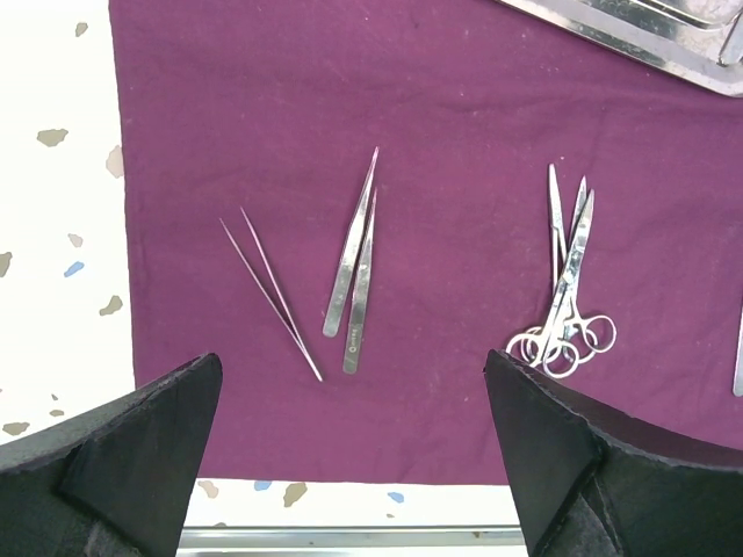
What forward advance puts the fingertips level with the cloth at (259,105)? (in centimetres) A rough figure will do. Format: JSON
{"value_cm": 19}
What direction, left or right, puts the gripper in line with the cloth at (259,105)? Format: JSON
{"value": "left"}
